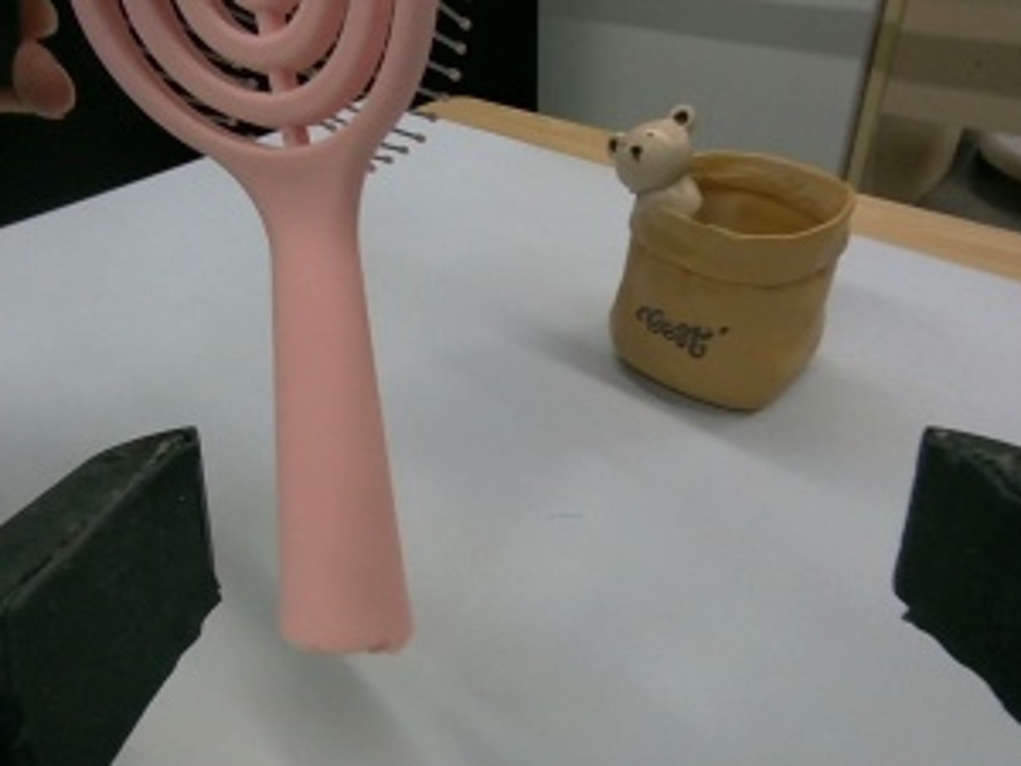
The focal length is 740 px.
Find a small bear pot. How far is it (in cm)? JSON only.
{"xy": [730, 270], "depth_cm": 25.3}
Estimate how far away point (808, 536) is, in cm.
24.1
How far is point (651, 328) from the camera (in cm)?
28.7
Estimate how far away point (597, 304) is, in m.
0.359
